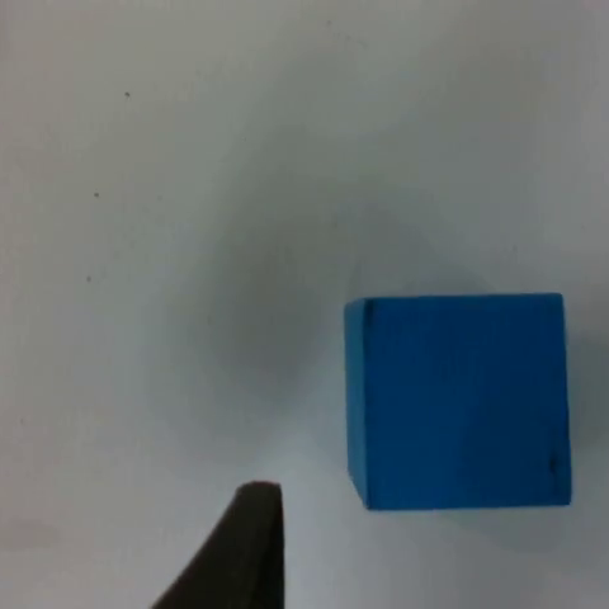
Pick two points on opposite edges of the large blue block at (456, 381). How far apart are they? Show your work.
True size ≈ 4.8 cm
Endpoints: (454, 296), (460, 508)
Apparent size = √((460 - 454)² + (508 - 296)²) = 212 px
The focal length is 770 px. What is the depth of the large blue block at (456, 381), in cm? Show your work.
Distance = focal length · true size / apparent size = 770 · 4.8 / 212 = 17.4 cm
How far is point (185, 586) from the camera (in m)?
0.08
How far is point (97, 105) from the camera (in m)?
0.23
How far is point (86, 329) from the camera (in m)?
0.22
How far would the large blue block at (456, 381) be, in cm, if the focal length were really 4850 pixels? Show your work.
Distance = focal length · true size / apparent size = 4850 · 4.8 / 212 = 109.8 cm
